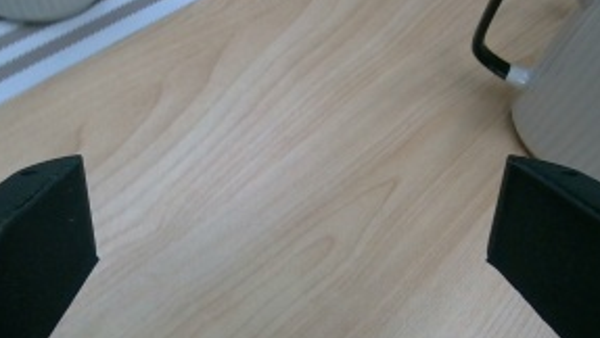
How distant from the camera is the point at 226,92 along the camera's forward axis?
25.5 cm

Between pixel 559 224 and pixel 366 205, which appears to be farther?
pixel 366 205

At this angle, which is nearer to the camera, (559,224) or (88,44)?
(559,224)

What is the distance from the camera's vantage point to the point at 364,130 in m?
0.253

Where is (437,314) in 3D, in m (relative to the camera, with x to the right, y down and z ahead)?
(0.060, 0.064, 0.201)

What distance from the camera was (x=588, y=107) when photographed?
0.219 meters

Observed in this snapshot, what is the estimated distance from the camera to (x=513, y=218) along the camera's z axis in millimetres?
93

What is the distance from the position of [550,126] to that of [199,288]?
191 mm

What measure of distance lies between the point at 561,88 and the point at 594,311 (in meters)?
0.182

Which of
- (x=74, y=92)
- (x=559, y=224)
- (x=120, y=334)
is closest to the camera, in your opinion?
(x=559, y=224)

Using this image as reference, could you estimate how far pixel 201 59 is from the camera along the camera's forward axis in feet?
0.876

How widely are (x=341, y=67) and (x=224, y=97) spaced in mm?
74

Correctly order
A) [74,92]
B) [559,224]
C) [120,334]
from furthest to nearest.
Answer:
[74,92], [120,334], [559,224]

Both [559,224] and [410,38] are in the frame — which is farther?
[410,38]

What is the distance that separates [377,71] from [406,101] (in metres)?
0.026

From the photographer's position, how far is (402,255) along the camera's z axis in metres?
0.215

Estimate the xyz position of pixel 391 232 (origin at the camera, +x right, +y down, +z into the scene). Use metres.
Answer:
(0.044, 0.031, 0.221)

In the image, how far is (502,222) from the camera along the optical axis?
9.6 centimetres

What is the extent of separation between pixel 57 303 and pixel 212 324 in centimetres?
11.4

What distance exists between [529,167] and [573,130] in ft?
0.547

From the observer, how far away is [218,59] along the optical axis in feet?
0.881

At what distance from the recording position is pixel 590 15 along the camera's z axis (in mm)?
207

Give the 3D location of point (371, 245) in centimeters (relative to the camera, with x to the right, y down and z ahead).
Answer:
(3.3, 3.6, 21.5)
